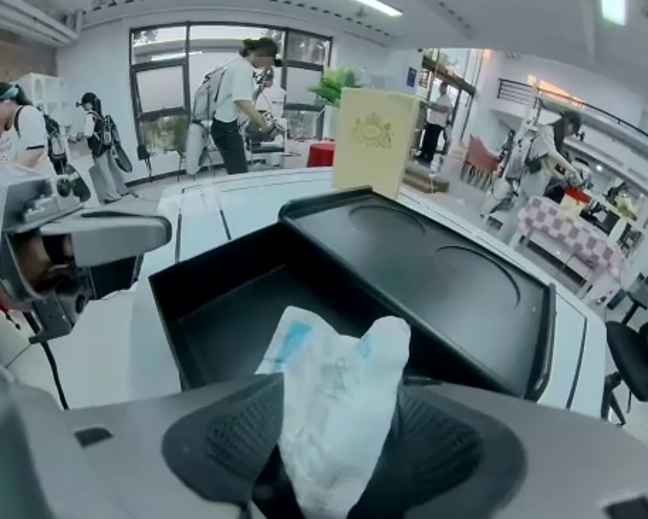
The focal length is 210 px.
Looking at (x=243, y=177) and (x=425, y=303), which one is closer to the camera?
(x=425, y=303)

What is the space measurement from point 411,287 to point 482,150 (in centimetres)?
516.5

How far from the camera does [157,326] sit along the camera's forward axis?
0.179 metres

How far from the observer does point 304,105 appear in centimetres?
384.1

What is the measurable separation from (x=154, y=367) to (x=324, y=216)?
8.33 inches

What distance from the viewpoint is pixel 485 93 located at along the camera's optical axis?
13.807ft

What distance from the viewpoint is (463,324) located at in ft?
0.377

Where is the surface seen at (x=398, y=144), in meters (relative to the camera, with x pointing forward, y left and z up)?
(0.379, -0.143, 0.227)

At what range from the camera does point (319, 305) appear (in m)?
0.202

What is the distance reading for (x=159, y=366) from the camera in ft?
0.485

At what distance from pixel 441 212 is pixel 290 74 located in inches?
179.85

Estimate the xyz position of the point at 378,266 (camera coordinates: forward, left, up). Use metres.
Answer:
(0.158, -0.041, -0.005)

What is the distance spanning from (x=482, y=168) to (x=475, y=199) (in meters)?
1.206

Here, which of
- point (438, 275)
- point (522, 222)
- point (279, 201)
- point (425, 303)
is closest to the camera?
point (425, 303)

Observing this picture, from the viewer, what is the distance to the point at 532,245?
211.3 cm

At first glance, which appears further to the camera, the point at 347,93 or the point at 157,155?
the point at 157,155

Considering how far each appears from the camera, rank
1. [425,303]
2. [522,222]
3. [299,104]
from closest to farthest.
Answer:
[425,303]
[522,222]
[299,104]

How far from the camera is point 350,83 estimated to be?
46.5cm

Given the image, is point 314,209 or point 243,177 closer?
point 314,209

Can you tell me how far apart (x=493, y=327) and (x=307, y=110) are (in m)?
4.920

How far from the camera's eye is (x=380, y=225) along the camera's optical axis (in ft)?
0.692

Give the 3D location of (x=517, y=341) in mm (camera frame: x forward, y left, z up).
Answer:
(102, -125, -53)

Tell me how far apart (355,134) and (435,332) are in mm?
435
